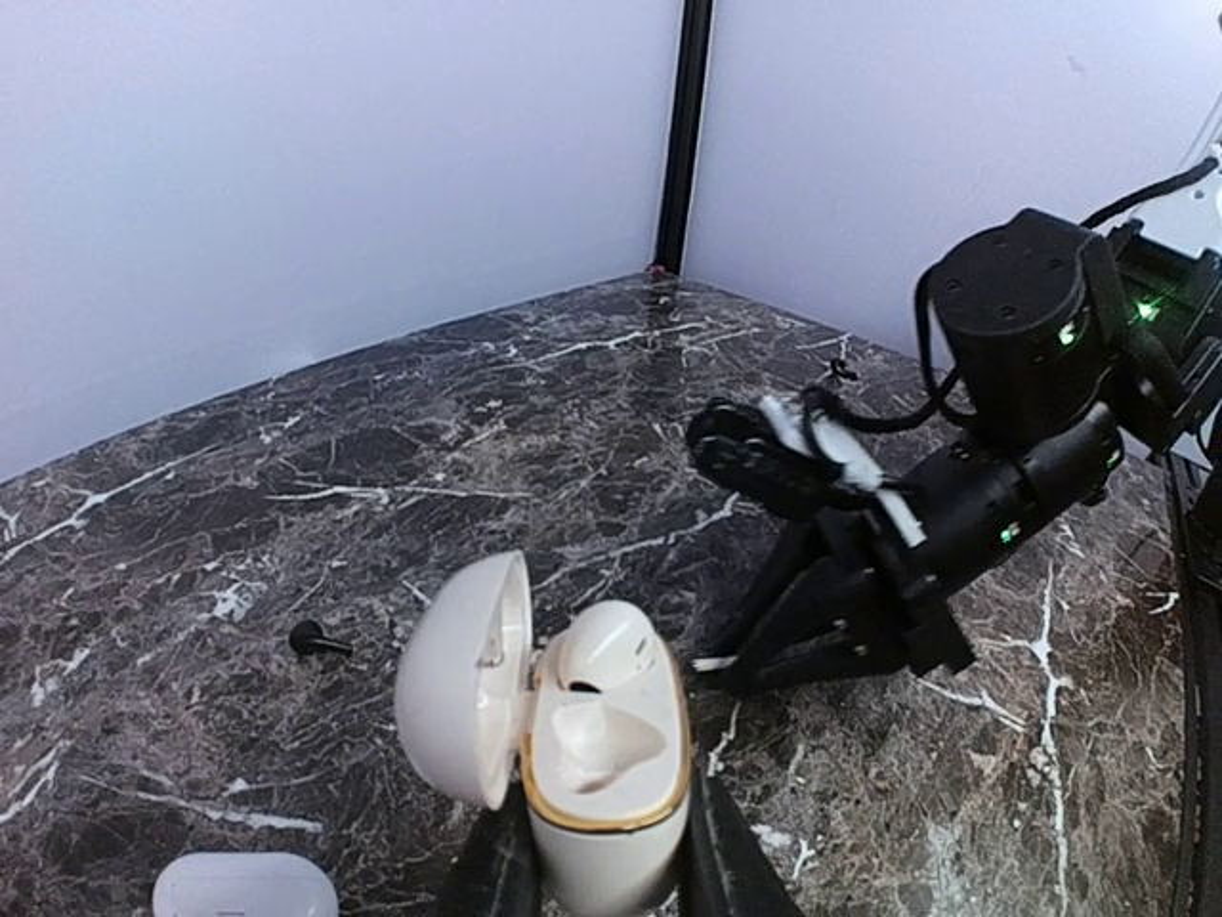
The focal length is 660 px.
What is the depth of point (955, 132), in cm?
62.2
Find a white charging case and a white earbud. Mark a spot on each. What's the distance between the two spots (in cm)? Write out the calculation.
White charging case: at (201, 883), depth: about 15.7 cm
White earbud: at (608, 648), depth: about 9.9 cm
Offset in the image plane: about 17.2 cm
Depth offset = 15.7 - 9.9 = 5.8 cm
Total distance = sqrt(offset in the image plane^2 + depth offset^2) = sqrt(17.2^2 + 5.8^2) = 18.2 cm
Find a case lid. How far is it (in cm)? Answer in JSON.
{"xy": [464, 667], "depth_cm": 7.7}
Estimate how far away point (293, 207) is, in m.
0.503
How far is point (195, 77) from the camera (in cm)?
38.3
